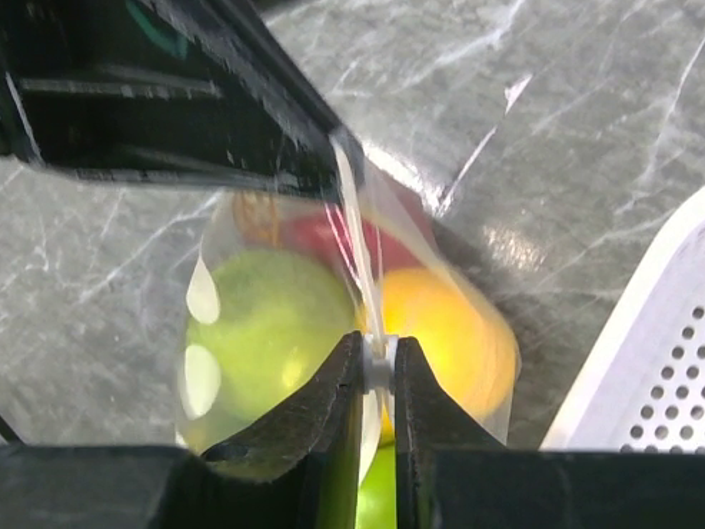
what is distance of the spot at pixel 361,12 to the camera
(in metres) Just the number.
0.388

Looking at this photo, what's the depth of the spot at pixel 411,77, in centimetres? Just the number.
36.8

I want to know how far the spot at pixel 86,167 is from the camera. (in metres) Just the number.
0.152

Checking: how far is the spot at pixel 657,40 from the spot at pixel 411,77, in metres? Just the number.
0.148

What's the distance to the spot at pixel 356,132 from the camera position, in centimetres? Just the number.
37.8

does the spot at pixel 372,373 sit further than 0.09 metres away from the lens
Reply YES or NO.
YES

